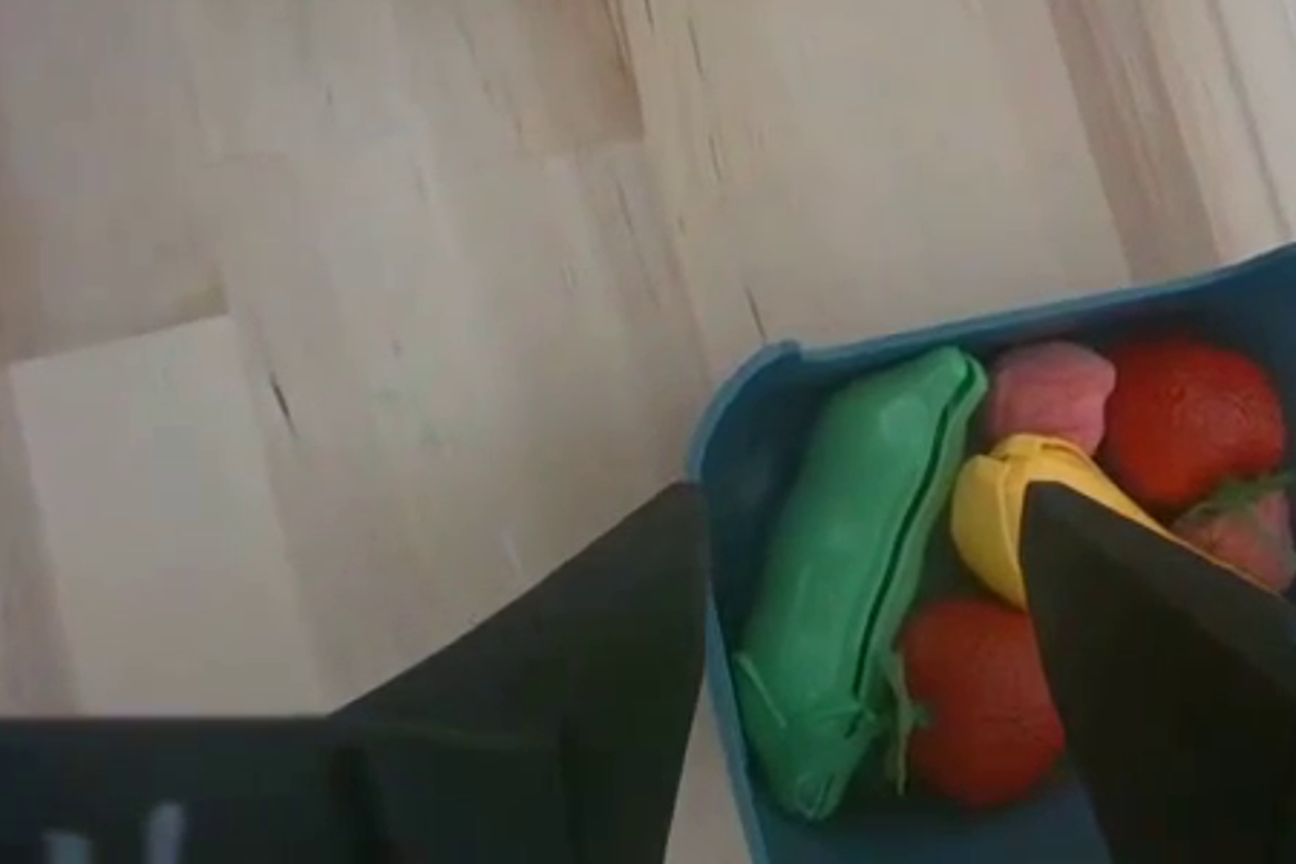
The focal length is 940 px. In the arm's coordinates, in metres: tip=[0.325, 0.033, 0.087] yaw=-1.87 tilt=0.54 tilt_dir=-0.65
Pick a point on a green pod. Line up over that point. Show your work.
Green pod: at (865, 505)
Going straight down, the gripper lands at: (756, 499)
Offset right in the image ≈ 0.017 m
Offset up in the image ≈ -0.001 m
Image right, in the arm's axes = (cos(yaw), sin(yaw)) = (cos(-1.87), sin(-1.87)) = (-0.295, -0.956)
Image up, in the arm's axes = (-sin(yaw), cos(yaw)) = (0.956, -0.295)
Move = offset right × image right + offset up × image up = 0.017 × (-0.295, -0.956) + (-0.001) × (0.956, -0.295) = (-0.006, -0.016) m
Target = tip + move = (0.325, 0.033) + (-0.006, -0.016) = (0.319, 0.017) m
Length of the move = √((-0.006)² + (-0.016)²) = 0.017 m
Lined up before the move (within 0.02 m)? 0.017 < 0.02, so yes
